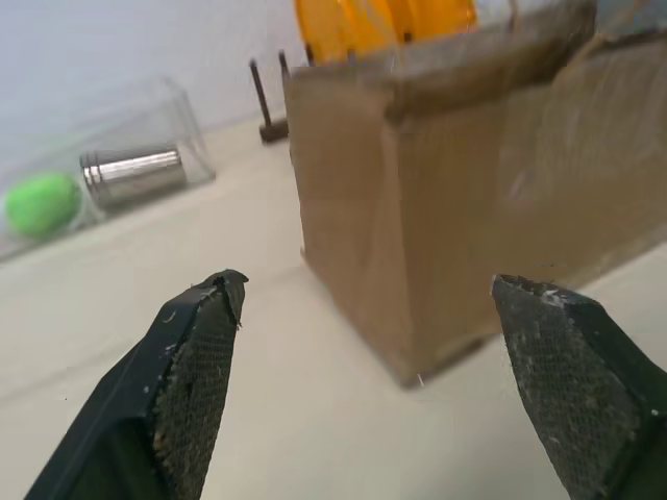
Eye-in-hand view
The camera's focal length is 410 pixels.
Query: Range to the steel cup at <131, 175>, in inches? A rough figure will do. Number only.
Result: 16
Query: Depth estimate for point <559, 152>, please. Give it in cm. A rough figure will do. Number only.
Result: 17
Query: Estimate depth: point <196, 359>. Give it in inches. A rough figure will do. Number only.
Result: 3
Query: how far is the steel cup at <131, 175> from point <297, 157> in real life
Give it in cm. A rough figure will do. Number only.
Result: 26
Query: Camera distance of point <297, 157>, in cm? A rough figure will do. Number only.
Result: 23
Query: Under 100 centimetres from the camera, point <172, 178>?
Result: yes
